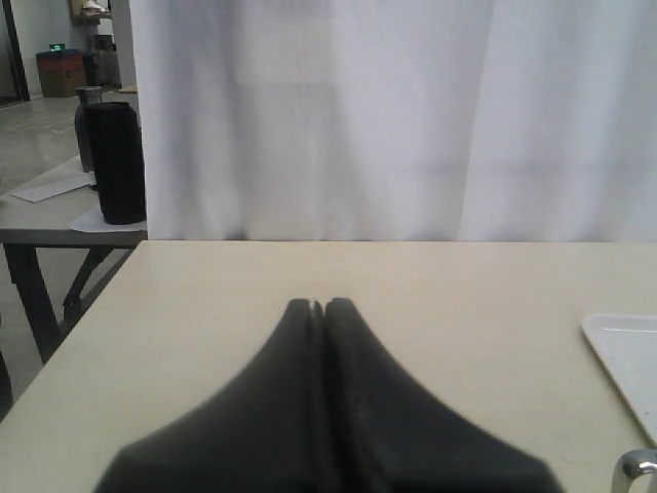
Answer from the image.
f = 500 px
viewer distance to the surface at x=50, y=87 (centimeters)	431.0
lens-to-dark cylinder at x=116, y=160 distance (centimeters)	72.5
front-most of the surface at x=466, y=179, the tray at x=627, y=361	tray at x=627, y=361
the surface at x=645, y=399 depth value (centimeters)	43.0
